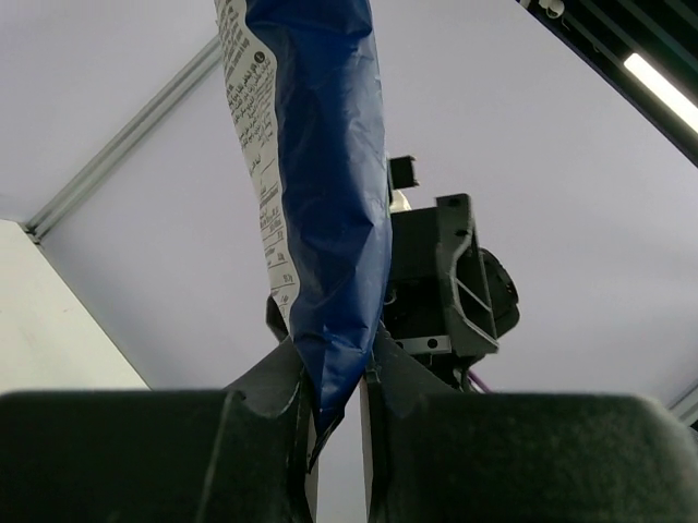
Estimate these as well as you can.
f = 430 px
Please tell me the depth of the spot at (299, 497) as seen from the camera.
Close to 8.2 cm.
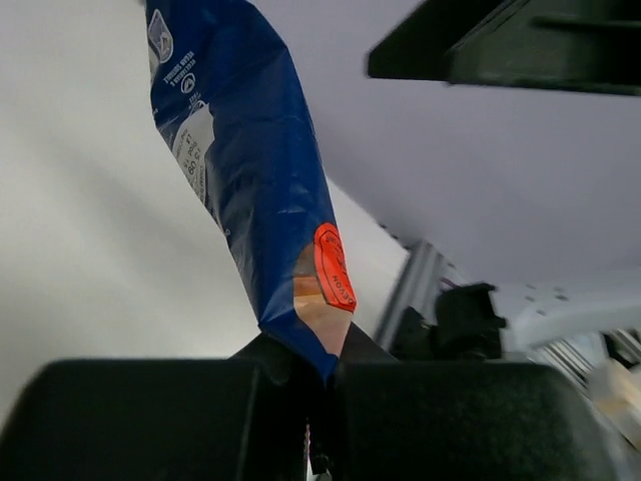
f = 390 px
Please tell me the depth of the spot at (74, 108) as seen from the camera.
Close to 45.8 cm.
